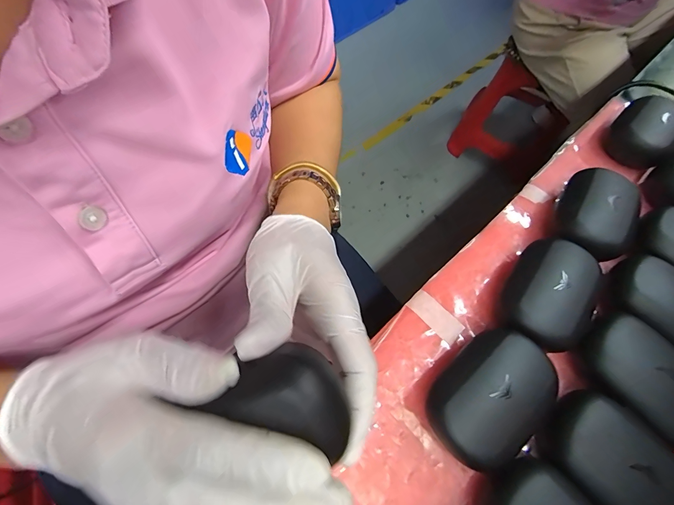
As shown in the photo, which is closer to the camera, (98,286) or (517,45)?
(98,286)

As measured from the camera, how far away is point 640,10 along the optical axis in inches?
29.60

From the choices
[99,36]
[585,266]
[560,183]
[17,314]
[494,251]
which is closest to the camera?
[99,36]

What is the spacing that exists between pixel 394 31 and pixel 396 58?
0.17 meters

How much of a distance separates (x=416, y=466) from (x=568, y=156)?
1.066 feet

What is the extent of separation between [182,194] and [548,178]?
0.33 metres

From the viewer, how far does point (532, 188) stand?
1.024 ft

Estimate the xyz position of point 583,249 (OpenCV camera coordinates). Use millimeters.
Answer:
(182, -2, 242)

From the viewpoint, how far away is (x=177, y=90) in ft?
0.53

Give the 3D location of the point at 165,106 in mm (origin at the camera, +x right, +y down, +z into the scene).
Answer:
(-84, -71, 160)

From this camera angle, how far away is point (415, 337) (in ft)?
0.80

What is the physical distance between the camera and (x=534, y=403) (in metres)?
0.20

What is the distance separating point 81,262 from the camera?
0.17 m

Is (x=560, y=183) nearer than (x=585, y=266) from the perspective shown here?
No

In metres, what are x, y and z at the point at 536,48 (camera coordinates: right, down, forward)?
(0.522, -0.535, 0.859)

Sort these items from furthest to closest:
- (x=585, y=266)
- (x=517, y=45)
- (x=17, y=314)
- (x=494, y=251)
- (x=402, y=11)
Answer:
(x=402, y=11) → (x=517, y=45) → (x=494, y=251) → (x=585, y=266) → (x=17, y=314)

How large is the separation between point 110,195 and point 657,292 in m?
0.35

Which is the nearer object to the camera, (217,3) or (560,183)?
(217,3)

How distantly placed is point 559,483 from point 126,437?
217 mm

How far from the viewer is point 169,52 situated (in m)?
0.16

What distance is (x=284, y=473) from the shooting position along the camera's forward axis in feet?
0.39

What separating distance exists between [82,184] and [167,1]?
9.4 centimetres

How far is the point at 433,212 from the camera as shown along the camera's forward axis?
1147 millimetres
